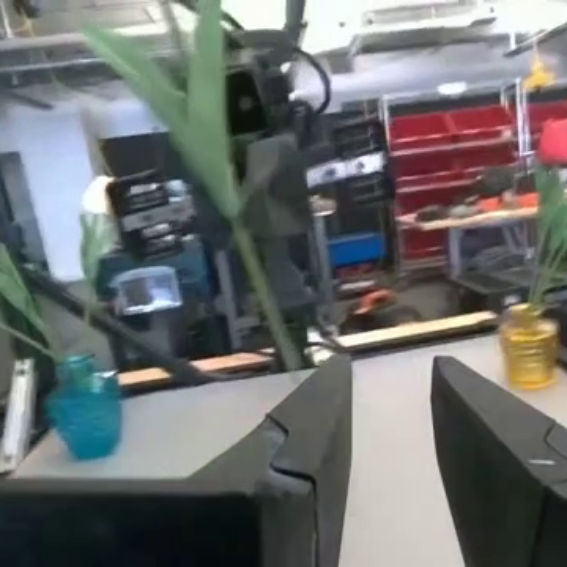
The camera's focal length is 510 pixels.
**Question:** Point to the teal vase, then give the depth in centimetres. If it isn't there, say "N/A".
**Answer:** (85, 403), 60 cm

